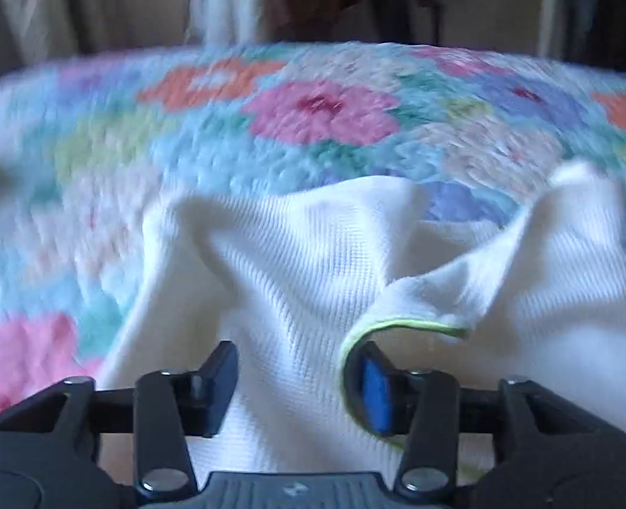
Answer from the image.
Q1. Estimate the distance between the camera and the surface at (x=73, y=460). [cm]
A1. It's roughly 6.0 cm from the lens.

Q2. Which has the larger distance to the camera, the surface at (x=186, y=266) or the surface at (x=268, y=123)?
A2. The surface at (x=268, y=123), I'd say.

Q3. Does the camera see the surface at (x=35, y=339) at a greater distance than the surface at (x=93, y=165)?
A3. no

